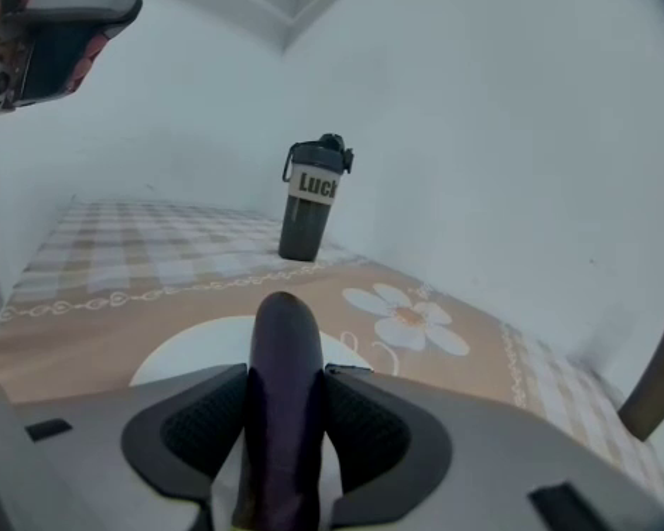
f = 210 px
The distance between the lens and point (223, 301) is 0.192m.
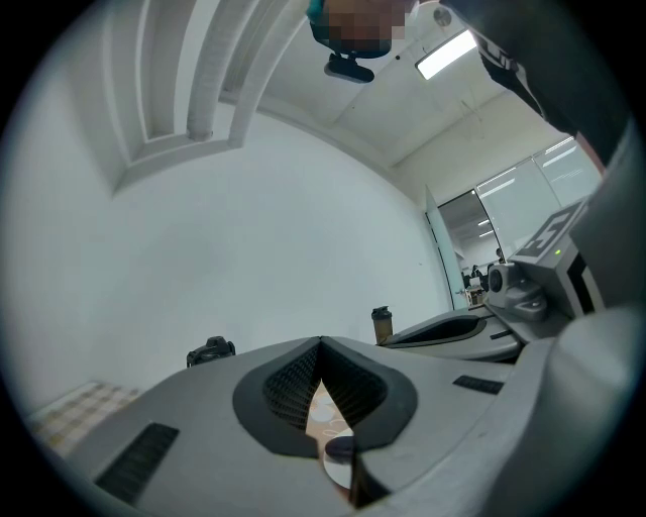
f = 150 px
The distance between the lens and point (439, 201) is 2.351m.
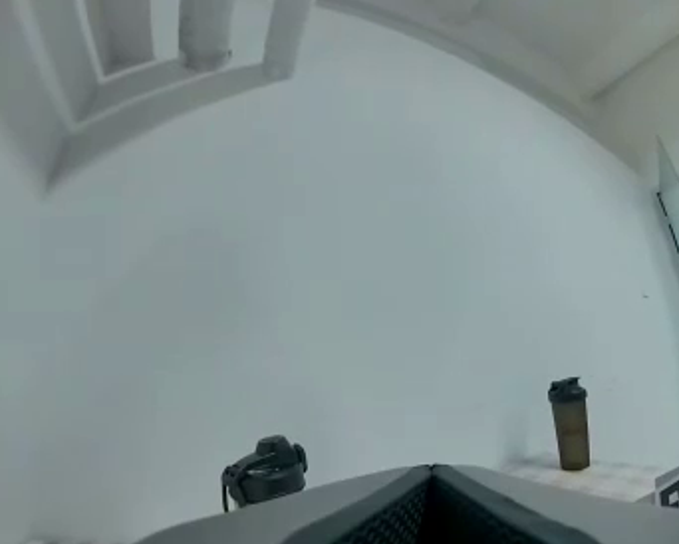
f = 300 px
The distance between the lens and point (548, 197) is 1.073m.
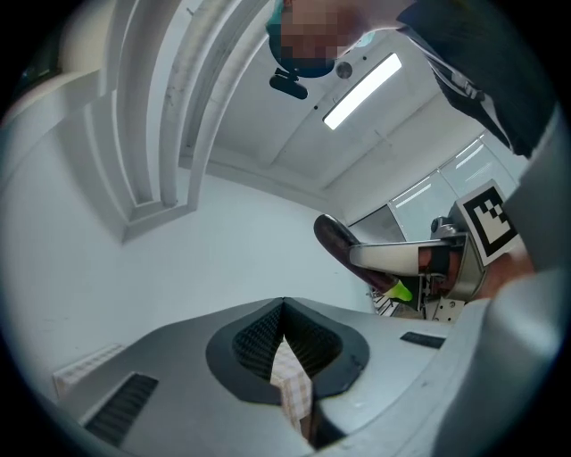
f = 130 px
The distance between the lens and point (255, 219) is 1.540m.
